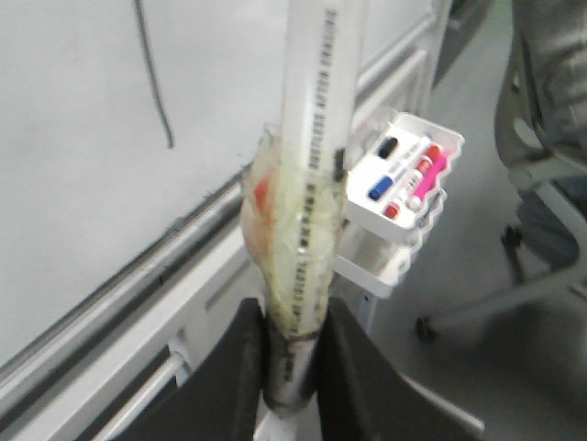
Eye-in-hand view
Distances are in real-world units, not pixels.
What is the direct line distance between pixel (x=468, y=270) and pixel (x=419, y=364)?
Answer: about 36.9cm
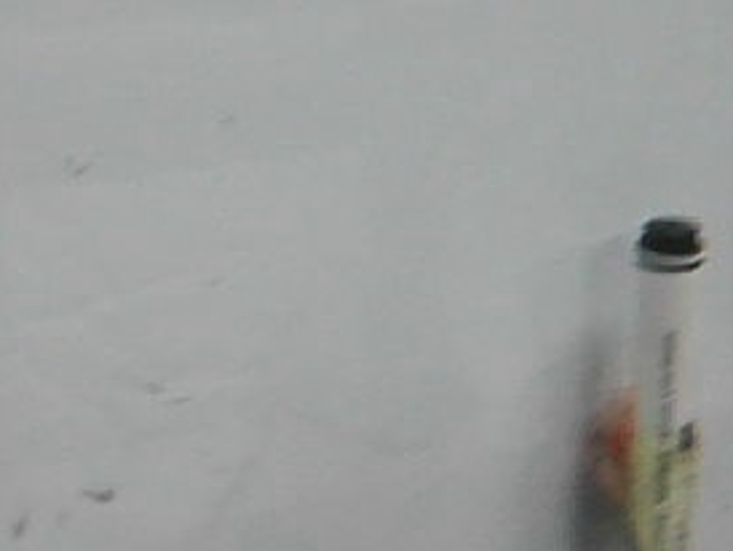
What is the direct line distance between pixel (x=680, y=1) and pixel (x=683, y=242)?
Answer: about 5.4cm
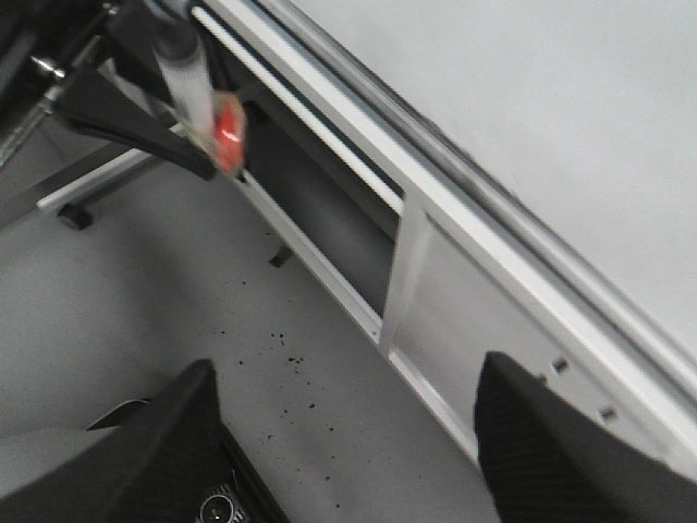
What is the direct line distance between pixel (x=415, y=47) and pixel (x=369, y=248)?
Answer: about 81.7cm
